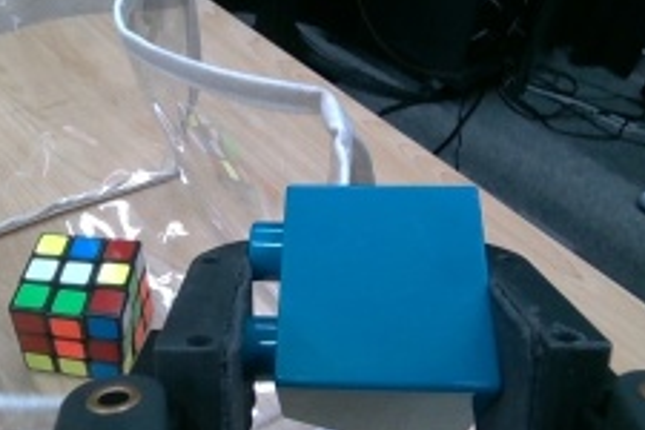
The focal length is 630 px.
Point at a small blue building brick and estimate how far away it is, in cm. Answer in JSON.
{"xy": [374, 250], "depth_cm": 9.4}
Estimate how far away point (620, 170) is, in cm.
172.1
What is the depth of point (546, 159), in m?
1.727
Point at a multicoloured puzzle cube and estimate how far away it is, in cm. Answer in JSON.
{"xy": [81, 302], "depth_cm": 31.1}
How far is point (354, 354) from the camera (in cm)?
8.6
